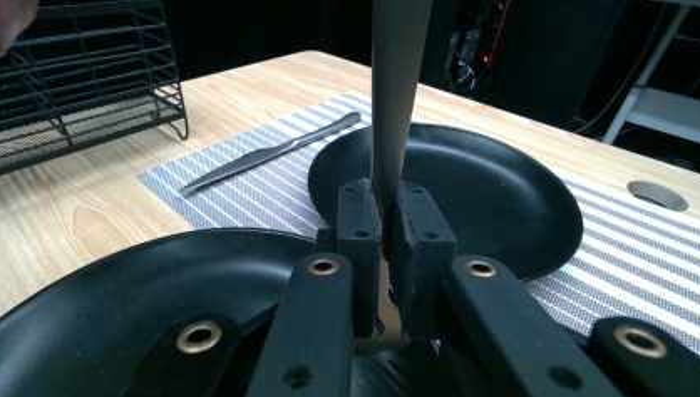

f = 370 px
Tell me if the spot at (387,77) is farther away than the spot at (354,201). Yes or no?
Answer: no
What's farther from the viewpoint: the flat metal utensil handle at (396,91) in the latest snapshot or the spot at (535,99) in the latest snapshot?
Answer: the spot at (535,99) in the latest snapshot
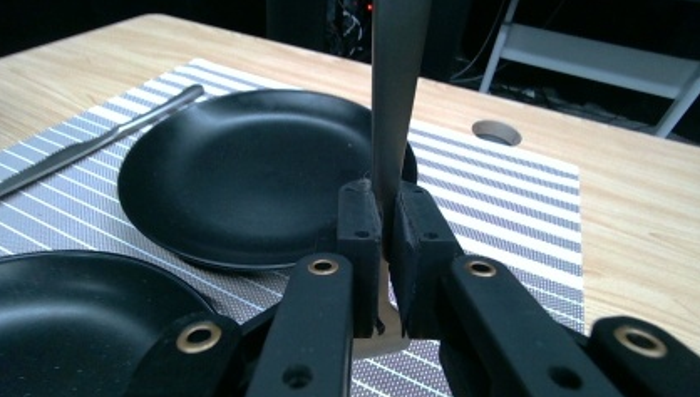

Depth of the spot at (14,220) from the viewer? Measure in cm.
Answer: approx. 24.5 cm
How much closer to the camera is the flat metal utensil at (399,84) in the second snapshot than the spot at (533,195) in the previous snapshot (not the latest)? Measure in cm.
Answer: 23.5 cm
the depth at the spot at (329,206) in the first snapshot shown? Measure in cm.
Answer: approx. 27.0 cm
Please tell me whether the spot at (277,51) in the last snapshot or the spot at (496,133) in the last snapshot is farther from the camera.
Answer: the spot at (277,51) in the last snapshot
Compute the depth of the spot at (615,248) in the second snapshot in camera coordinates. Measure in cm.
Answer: approx. 26.1 cm
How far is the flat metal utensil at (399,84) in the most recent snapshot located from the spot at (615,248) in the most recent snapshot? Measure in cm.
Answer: approx. 26.8 cm
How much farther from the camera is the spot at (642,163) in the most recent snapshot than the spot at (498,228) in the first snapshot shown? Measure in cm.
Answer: 6.7 cm
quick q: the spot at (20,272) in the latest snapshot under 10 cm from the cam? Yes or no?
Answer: no
